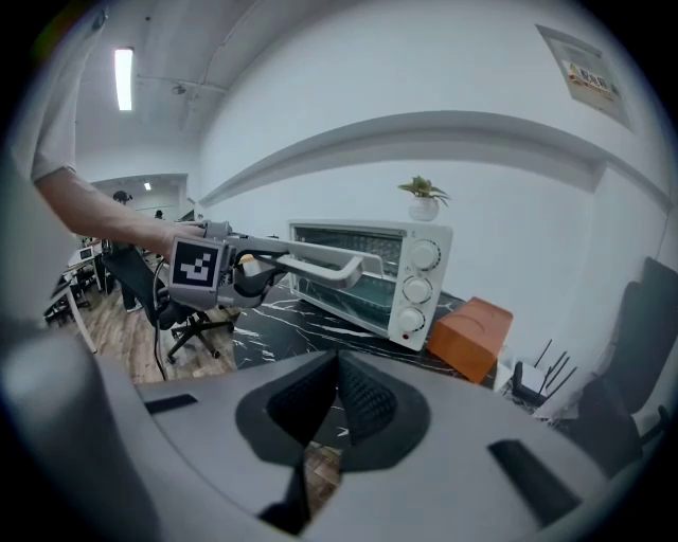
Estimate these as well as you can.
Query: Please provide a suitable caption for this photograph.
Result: A hand-held gripper reaches toward a white toaster oven on a dark countertop.
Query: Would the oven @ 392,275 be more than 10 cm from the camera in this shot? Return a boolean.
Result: true
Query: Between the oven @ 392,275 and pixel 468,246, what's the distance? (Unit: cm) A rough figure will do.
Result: roughly 58 cm
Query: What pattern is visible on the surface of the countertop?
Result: The countertop is black with white, marble-like veining.
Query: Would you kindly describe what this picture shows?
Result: A wide-angle view shows a person's arm with a gripper device at the front of a white countertop oven, with a potted plant above it, an orange-brown box beside it, and an office area with chairs in the background.
